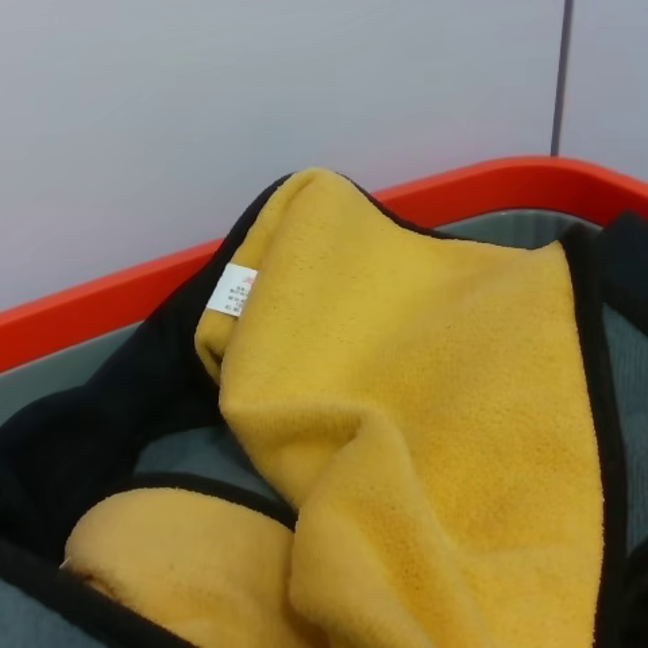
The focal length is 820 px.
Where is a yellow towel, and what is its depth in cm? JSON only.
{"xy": [400, 370], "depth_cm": 29.0}
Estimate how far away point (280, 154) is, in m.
0.40
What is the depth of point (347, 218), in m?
0.33
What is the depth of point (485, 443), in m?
0.26
